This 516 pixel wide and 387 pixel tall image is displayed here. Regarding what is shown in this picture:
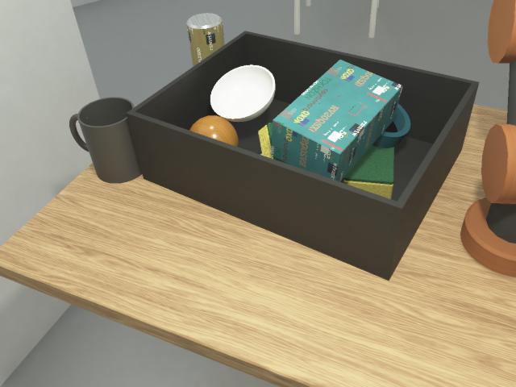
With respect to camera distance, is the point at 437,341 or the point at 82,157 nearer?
the point at 437,341

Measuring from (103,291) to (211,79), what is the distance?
0.394 meters

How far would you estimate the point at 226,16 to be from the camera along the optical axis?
2866mm

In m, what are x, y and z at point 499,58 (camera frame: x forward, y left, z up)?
(0.564, -0.268, 0.150)

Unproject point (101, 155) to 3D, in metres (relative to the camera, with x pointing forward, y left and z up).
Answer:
(0.750, 0.230, 0.057)

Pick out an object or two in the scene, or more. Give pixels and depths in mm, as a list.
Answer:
- mug (108,139): 731 mm
- bowl (243,93): 816 mm

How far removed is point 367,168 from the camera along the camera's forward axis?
71.6cm

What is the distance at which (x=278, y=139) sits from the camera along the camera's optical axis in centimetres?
64.6

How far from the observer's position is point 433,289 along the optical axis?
602 millimetres

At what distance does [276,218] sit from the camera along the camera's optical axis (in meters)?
0.664

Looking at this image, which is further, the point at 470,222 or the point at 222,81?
the point at 222,81

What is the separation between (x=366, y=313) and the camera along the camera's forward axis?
58.3cm

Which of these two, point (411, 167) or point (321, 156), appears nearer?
point (321, 156)

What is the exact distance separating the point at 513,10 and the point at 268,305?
415 millimetres

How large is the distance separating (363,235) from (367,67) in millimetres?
322

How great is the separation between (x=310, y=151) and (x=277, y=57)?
31.8 centimetres

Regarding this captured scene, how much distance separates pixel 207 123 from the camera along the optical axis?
752 millimetres

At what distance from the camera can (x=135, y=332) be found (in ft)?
4.369
